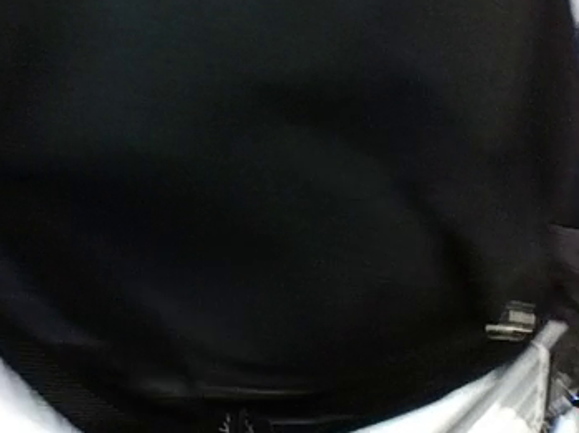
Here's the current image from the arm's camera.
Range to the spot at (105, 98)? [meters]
Close to 0.160 meters.

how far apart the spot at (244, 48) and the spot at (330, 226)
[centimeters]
Straight line: 7.6 centimeters.

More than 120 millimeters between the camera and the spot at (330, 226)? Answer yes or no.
yes

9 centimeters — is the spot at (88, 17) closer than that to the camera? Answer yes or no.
no

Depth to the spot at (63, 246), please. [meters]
It's 0.162 meters away.

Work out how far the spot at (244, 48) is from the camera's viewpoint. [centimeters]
Estimated at 18.3 centimeters.

